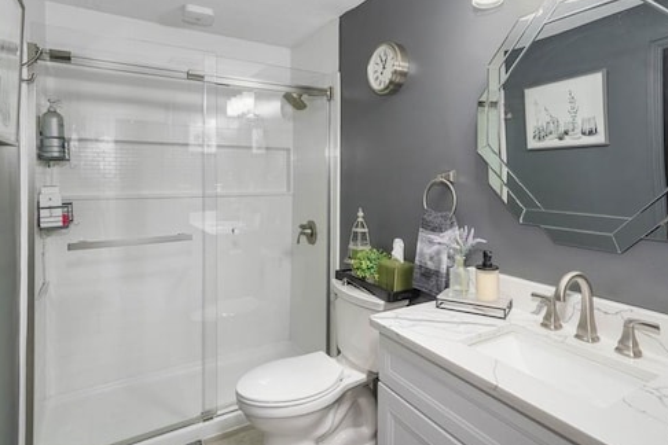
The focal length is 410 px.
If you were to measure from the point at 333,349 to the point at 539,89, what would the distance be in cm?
189

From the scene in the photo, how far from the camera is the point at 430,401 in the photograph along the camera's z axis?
1.15 m

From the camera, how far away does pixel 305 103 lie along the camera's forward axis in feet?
8.87

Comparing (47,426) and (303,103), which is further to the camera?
(303,103)

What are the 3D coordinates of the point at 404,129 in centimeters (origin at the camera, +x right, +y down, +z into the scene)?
(35, -46, 195)

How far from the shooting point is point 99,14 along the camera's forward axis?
2425mm

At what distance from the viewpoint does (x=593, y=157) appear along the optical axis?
48.0 inches

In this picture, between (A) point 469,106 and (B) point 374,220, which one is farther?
(B) point 374,220

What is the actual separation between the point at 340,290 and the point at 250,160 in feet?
4.07

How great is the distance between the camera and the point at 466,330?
127 centimetres

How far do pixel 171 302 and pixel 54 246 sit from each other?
729 millimetres

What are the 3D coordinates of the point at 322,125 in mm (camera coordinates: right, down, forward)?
(-69, -633, 2624)

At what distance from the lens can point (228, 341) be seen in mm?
2804

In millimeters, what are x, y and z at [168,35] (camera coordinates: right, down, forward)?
(-1055, -1209, 2617)

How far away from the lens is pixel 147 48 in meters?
2.30

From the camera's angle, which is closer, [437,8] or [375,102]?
[437,8]

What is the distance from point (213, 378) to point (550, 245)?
194cm

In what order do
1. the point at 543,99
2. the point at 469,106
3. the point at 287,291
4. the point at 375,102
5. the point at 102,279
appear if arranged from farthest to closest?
1. the point at 287,291
2. the point at 102,279
3. the point at 375,102
4. the point at 469,106
5. the point at 543,99

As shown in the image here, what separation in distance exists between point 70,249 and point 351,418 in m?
1.81

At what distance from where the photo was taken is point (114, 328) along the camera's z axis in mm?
2600

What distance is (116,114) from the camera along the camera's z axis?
248 cm

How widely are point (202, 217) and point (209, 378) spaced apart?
3.17 feet

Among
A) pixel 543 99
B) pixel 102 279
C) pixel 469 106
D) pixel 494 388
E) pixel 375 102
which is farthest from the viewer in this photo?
pixel 102 279
